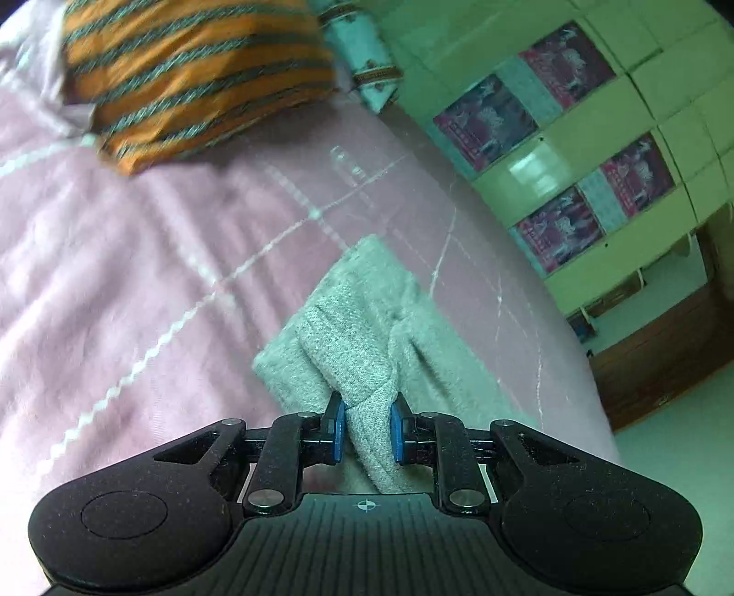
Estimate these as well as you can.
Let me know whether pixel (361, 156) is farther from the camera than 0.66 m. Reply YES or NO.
NO
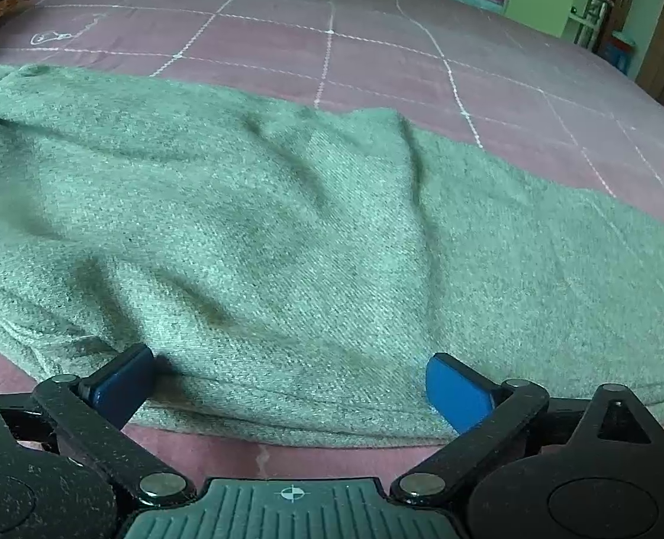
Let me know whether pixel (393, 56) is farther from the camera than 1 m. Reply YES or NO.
NO
